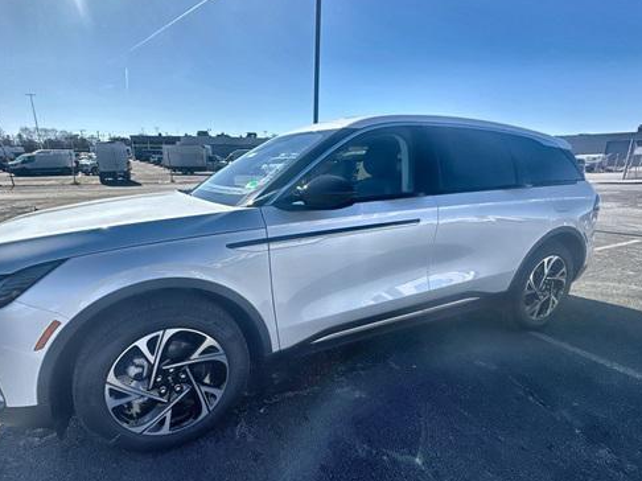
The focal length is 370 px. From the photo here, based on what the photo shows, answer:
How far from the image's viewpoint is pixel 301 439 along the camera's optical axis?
223cm

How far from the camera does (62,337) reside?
1725 mm

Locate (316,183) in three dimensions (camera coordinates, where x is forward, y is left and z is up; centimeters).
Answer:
(221, 4, 33)

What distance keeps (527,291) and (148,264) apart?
3391 mm

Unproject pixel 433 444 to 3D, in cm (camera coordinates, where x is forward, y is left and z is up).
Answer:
(224, -67, -122)

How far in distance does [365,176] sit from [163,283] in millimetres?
1631

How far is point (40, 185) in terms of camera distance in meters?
21.0

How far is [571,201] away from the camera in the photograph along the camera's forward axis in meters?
3.86

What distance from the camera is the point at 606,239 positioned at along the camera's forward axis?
8.32m

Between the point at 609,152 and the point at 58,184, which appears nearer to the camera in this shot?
the point at 58,184

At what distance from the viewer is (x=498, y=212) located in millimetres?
3285

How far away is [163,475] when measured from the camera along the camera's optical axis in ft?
6.22

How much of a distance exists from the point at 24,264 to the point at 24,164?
127 feet

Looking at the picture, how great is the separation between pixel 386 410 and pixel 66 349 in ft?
6.52

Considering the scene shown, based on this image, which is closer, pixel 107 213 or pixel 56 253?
pixel 56 253

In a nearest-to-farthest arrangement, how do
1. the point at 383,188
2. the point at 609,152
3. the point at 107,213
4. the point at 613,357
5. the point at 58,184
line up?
the point at 107,213 → the point at 383,188 → the point at 613,357 → the point at 58,184 → the point at 609,152

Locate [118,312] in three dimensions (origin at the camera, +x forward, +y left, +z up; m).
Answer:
(1.86, 1.07, -0.38)

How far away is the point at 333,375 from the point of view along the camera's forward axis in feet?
9.54

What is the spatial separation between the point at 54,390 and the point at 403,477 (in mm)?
1904

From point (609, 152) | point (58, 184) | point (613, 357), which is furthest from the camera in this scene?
point (609, 152)

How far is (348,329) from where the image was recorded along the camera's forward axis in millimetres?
2613

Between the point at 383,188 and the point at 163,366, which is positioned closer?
the point at 163,366

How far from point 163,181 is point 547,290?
89.1 feet
